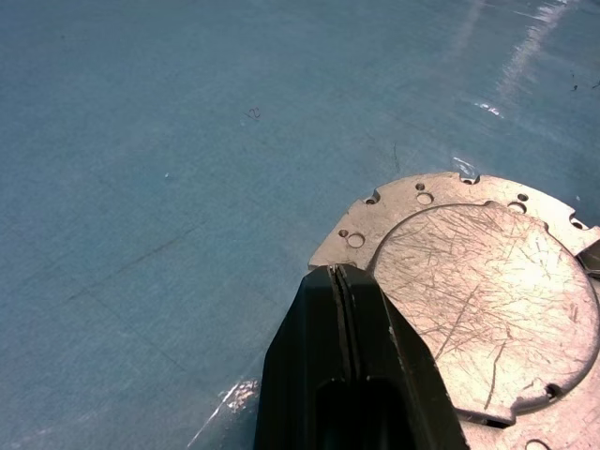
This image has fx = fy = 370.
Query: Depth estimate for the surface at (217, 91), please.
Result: roughly 208mm
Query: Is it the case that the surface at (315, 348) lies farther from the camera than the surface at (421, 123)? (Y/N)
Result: N
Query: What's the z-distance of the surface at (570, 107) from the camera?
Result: roughly 265mm
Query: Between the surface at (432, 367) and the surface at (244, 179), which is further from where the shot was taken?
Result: the surface at (244, 179)
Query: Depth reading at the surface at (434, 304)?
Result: roughly 100mm
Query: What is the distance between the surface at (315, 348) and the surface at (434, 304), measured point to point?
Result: roughly 47mm
